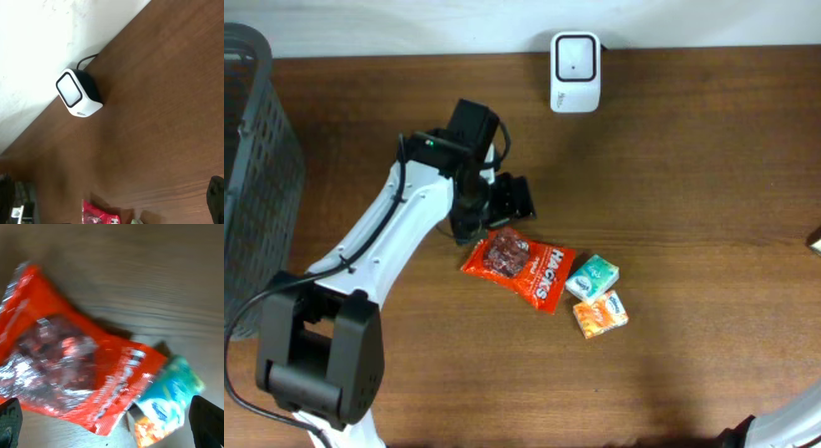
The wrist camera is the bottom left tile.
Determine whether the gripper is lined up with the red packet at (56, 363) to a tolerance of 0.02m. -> No
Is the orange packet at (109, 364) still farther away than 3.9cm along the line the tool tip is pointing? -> Yes
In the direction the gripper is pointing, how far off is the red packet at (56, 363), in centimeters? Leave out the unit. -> 6.2
